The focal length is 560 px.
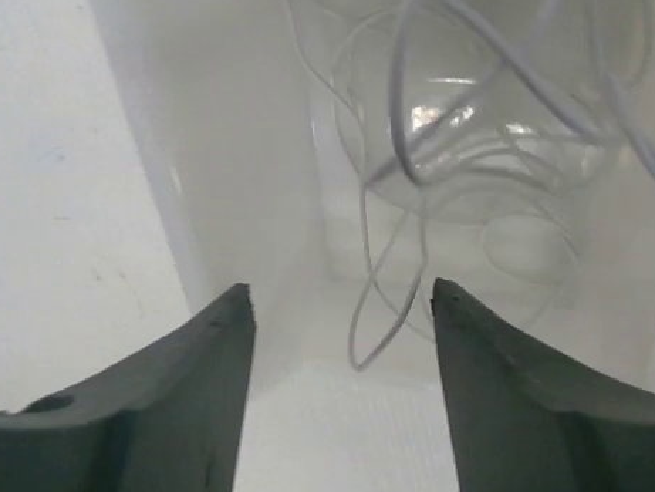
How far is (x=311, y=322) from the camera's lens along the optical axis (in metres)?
0.25

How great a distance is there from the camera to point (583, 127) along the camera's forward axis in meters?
0.16

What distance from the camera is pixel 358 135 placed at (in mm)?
185

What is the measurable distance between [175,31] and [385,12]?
2.90 inches

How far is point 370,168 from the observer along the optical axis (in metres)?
0.19

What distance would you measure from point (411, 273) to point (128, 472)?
160 mm

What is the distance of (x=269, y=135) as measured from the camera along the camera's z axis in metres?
0.20

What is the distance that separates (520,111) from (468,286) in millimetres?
73

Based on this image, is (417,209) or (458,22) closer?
(458,22)

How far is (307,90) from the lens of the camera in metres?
0.18

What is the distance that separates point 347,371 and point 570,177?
5.67 inches

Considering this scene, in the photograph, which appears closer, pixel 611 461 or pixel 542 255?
pixel 611 461

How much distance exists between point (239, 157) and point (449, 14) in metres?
0.09

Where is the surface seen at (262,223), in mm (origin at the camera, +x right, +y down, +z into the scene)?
(-26, -9, 227)

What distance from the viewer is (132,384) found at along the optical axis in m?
0.08

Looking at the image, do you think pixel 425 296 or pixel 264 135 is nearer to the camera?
pixel 264 135

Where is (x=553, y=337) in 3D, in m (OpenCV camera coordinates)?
(0.086, 0.035, 0.208)

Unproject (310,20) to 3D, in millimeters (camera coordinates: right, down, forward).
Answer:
(-5, -68, 166)

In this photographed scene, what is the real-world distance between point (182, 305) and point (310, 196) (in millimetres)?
104

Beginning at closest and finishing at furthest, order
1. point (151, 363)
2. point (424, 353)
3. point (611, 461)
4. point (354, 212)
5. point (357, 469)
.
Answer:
point (611, 461)
point (151, 363)
point (354, 212)
point (424, 353)
point (357, 469)

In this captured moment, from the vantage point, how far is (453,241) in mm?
200

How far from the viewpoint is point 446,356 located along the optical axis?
0.14 meters

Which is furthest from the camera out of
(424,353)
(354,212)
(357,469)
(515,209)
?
(357,469)
